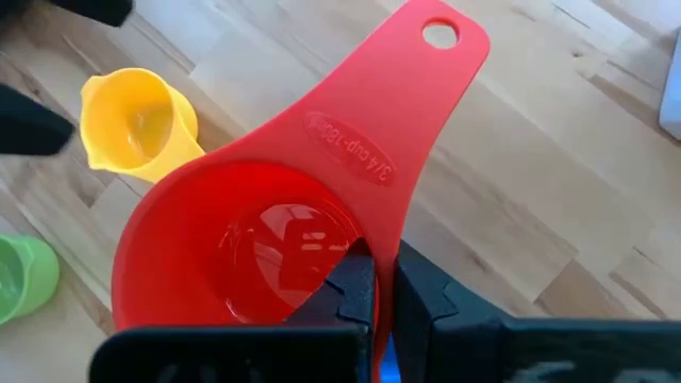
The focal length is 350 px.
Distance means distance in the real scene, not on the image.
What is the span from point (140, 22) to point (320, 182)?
284 millimetres

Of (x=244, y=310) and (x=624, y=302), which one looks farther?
(x=624, y=302)

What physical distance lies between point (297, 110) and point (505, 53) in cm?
20.4

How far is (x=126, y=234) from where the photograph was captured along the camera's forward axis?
98 millimetres

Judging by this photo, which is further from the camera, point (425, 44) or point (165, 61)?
point (165, 61)

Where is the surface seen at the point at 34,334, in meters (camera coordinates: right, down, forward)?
(-0.251, 0.113, 0.275)

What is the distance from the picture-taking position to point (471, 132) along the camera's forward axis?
237 mm

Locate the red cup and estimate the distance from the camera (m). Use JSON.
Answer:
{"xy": [256, 228], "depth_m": 0.131}

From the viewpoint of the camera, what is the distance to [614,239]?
0.22m

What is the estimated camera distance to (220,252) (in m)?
0.13

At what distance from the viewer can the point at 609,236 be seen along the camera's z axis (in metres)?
0.22

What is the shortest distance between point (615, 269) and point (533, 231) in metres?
0.05

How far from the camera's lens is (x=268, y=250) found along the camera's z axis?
0.431 ft

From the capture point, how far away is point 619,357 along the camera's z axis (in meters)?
0.04

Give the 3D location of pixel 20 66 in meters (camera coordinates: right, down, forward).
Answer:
(-0.279, -0.108, 0.293)

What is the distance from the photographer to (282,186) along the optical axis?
0.12 m

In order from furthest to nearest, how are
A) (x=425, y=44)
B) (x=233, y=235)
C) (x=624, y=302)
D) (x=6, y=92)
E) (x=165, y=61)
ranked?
(x=165, y=61)
(x=624, y=302)
(x=233, y=235)
(x=425, y=44)
(x=6, y=92)

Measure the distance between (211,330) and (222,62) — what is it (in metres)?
0.27
